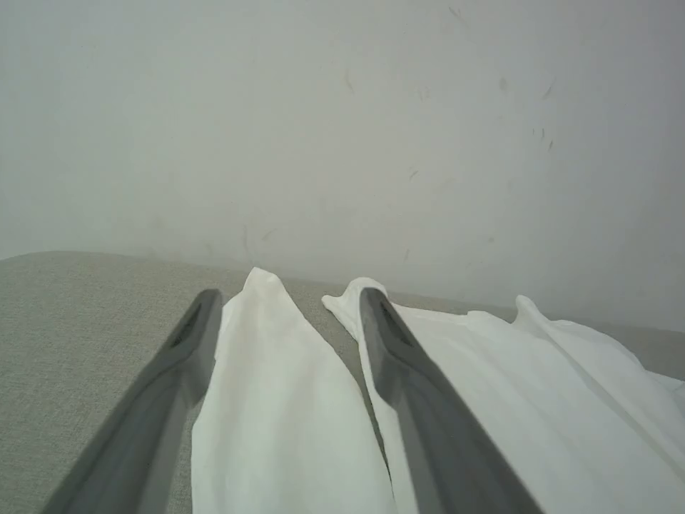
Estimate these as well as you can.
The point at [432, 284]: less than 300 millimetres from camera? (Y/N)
N
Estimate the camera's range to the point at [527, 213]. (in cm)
roughly 59.3 centimetres
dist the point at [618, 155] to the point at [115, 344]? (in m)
roughly 0.703 metres
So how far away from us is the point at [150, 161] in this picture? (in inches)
roughly 20.4 inches
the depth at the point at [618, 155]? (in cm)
roughly 55.7 centimetres
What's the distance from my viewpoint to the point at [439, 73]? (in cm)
roughly 49.4 centimetres
